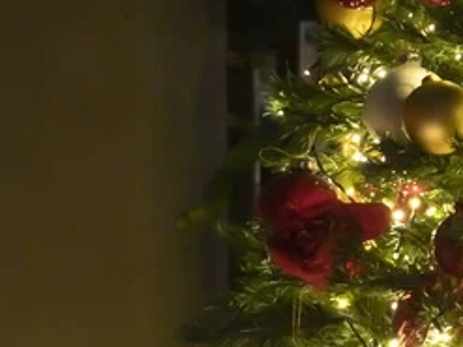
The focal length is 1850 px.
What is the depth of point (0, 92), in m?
2.186
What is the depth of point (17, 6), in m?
2.234
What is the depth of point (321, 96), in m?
1.907
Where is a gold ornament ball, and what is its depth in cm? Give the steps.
Location: (439, 115)
Opposite edges: (437, 154), (441, 79)
Size in the image = √((441 - 437)² + (154 - 79)²) = 75 px
Real size ≈ 7.1 cm
Distance from the camera = focal length · real size / size in the image = 1850 · 7.1 / 75 = 175.1 cm
